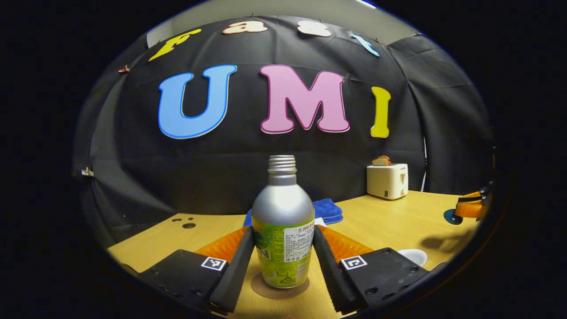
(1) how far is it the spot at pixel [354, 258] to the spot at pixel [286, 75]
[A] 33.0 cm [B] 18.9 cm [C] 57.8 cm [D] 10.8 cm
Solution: [C]
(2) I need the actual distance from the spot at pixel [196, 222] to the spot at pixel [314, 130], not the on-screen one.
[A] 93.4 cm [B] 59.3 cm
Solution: [B]
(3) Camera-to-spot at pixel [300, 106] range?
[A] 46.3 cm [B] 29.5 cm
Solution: [A]
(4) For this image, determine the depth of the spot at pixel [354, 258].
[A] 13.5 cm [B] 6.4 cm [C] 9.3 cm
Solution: [B]
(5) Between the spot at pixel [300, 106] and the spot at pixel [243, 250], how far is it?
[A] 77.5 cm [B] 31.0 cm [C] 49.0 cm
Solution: [C]
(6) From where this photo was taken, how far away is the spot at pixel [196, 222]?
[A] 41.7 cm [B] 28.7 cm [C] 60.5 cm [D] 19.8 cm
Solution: [A]
